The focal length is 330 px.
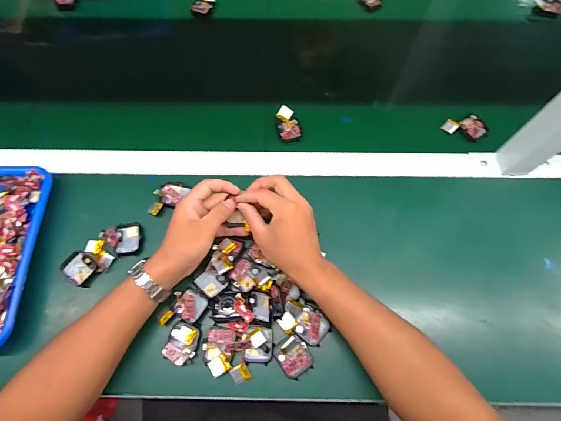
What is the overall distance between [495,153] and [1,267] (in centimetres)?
71.2

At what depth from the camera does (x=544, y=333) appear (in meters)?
0.414

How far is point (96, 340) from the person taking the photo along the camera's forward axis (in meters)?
0.361

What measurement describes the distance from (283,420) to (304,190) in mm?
422

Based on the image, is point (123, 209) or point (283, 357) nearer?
point (283, 357)

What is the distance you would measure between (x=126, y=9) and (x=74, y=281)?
2.087ft

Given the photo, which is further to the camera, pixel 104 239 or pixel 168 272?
pixel 104 239

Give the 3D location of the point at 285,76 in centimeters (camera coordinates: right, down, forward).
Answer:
(1.8, -47.7, 117.9)

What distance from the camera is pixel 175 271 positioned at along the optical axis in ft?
1.309

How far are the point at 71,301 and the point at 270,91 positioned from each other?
978 millimetres

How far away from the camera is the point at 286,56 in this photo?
1.123 meters

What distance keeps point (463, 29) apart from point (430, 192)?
1.487ft

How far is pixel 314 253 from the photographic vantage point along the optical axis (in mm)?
390

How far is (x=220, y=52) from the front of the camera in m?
1.139

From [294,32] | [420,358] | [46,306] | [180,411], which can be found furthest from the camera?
[294,32]

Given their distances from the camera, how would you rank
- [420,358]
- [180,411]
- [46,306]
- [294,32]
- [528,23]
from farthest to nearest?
[294,32] → [528,23] → [180,411] → [46,306] → [420,358]

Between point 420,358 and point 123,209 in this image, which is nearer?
point 420,358

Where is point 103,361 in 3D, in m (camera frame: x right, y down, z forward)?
(-0.197, 0.168, 0.368)

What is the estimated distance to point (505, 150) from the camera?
1.577 feet

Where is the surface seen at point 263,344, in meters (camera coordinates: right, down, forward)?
(-0.020, 0.162, 0.401)

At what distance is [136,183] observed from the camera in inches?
18.81

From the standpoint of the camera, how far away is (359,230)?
0.487 meters

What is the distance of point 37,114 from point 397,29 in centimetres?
87.3
